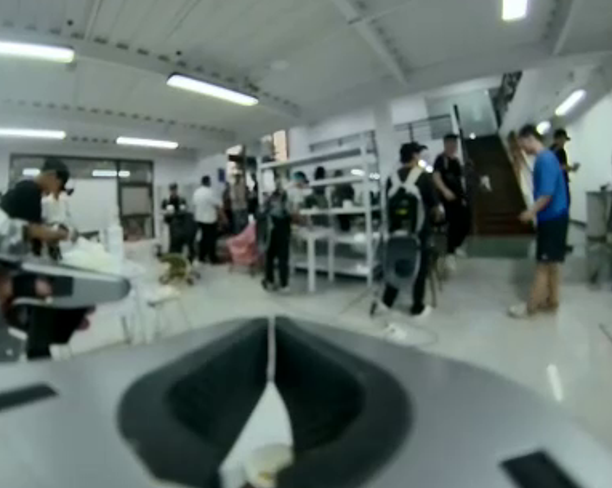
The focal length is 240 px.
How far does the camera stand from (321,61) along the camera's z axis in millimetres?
2475

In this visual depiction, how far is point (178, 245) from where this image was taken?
3218 millimetres

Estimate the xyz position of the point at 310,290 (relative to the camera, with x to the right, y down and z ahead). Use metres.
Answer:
(0.056, 0.598, 3.125)

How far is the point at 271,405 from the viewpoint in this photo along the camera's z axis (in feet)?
4.307

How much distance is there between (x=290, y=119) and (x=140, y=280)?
12.848 feet

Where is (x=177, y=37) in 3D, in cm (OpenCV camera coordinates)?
(-124.7, -203.6, 161.9)

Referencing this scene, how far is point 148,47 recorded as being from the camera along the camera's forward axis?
163.3cm

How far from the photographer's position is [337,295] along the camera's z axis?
297.1 cm

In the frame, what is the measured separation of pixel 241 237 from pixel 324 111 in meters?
2.642

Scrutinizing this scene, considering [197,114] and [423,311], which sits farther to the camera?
[197,114]

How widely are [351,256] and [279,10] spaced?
3552mm

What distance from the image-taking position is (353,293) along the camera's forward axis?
2.965 meters

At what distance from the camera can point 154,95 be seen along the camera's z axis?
2.656 metres

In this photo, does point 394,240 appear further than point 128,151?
No

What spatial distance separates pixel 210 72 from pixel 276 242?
2368 mm

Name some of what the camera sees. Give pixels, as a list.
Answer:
- cup (261, 466)

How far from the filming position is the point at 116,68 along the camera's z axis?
1.806 m

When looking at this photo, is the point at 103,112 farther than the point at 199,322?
Yes
